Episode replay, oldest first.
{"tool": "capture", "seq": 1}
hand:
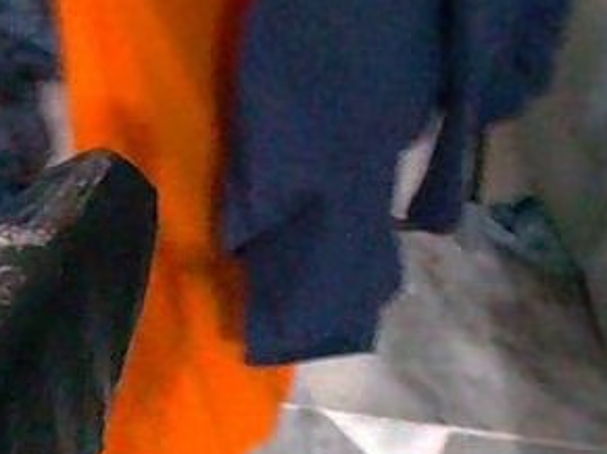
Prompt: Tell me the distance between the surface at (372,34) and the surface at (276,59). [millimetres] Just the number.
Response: 51

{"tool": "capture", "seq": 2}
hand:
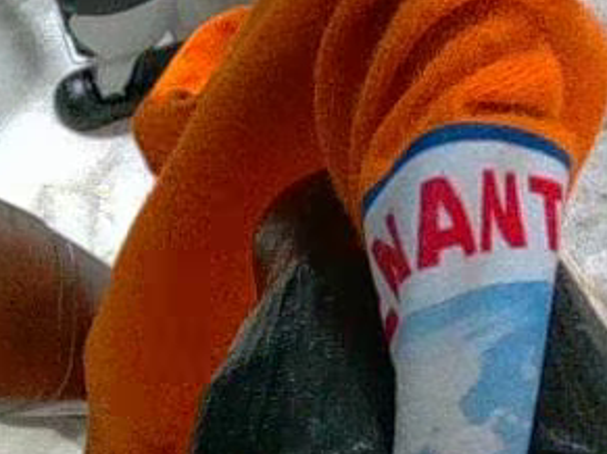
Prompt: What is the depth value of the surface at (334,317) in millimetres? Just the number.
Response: 64

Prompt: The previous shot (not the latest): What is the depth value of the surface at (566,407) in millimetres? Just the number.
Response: 920

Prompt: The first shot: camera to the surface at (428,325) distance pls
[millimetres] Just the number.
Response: 997

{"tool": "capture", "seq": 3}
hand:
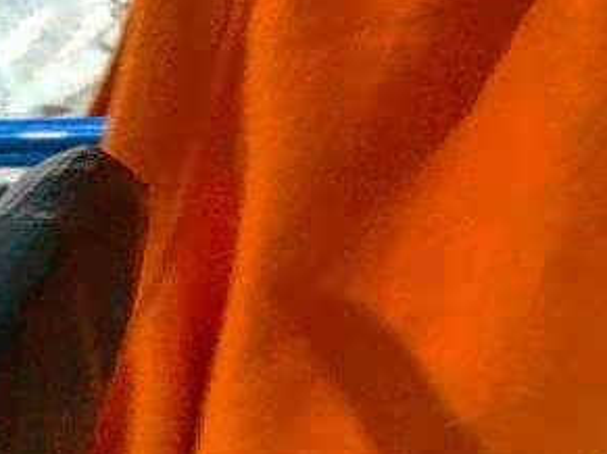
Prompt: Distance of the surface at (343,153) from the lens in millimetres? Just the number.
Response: 140

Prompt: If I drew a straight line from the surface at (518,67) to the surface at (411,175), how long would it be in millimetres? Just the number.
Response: 26

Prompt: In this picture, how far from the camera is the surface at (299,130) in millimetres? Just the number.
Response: 136

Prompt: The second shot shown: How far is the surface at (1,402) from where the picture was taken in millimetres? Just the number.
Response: 315

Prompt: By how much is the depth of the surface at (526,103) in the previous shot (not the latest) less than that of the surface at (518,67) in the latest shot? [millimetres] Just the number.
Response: 75

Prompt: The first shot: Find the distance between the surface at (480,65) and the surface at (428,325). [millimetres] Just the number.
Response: 614

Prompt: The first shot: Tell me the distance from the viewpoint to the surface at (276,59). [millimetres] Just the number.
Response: 295

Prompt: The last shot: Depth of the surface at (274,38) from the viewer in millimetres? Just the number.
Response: 129

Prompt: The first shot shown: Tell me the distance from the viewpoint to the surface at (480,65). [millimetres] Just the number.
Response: 419

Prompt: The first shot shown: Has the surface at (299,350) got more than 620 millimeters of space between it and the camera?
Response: no

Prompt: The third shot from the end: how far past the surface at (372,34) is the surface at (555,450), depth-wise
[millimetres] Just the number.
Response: 557

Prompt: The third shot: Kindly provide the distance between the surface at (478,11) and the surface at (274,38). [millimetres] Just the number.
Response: 33

